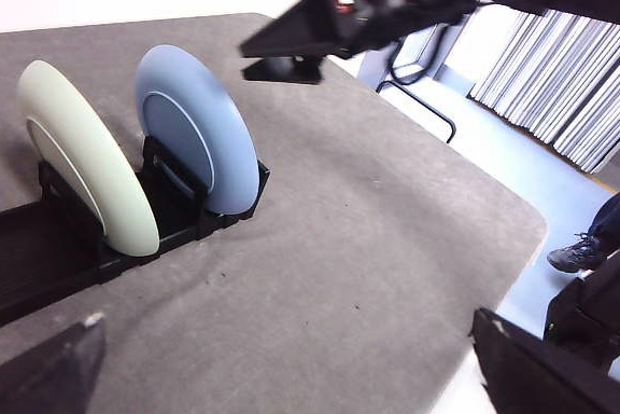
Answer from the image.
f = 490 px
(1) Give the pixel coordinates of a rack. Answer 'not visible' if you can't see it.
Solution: <2, 262>
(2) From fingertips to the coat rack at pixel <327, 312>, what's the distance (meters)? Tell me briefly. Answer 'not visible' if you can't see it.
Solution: not visible
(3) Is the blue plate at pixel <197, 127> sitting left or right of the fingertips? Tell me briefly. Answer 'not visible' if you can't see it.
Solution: Relative to the gripper, the blue plate at pixel <197, 127> is on the left.
